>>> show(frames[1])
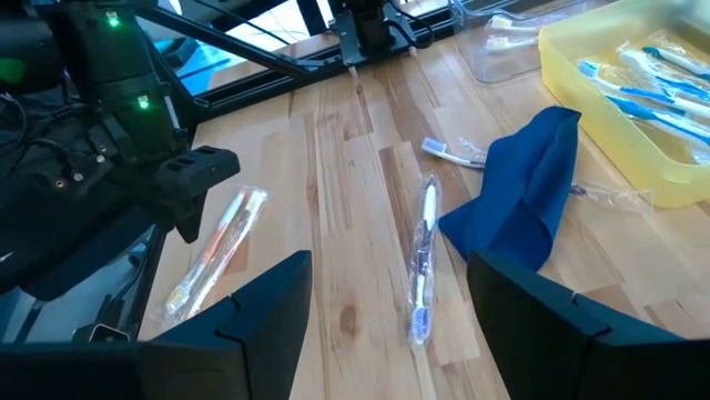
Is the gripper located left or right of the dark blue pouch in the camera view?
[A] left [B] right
A
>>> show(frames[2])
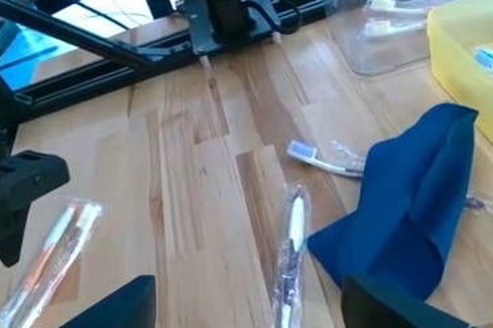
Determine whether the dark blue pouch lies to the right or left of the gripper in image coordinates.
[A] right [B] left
A
